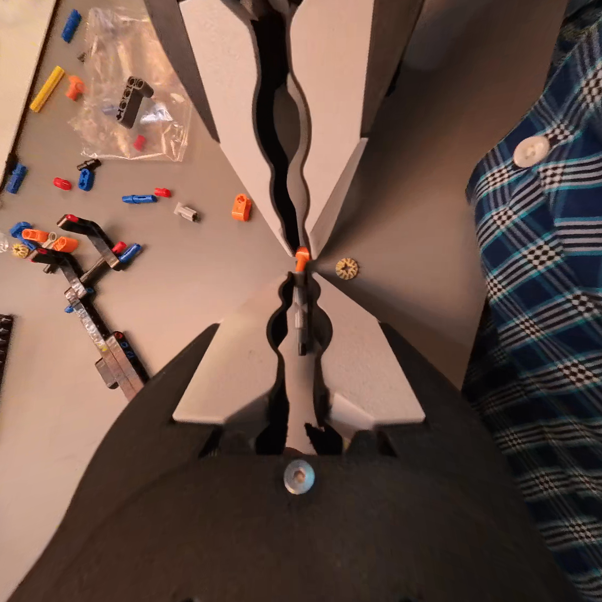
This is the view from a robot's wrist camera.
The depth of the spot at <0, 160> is 20 cm.
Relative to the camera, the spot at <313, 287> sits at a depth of 12 cm.
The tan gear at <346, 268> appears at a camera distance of 15 cm.
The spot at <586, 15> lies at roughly 15 cm from the camera.
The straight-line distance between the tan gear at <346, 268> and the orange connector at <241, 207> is 7 cm.
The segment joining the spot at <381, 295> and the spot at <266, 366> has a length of 9 cm.
